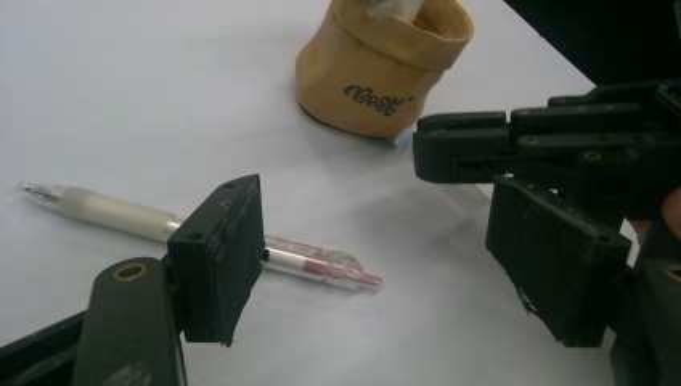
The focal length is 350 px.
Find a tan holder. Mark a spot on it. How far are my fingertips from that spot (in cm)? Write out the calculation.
Where the fingertips would meet: at (370, 216), depth ≈ 11.4 cm
Tan holder: at (371, 61), depth ≈ 17.9 cm
Ahead = object depth - fingertip depth = 17.9 - 11.4 = 6.5 cm
Right of the fingertips ≈ 0.7 cm
Down from the fingertips ≈ -7.5 cm
Distance = √(ahead² + right² + down²) = √(6.5² + 0.7² + (-7.5)²) = 9.9 cm
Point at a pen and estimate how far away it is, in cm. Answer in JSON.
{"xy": [331, 267], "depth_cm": 15.7}
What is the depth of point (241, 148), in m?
0.186
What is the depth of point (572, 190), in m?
0.113
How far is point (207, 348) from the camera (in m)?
0.128
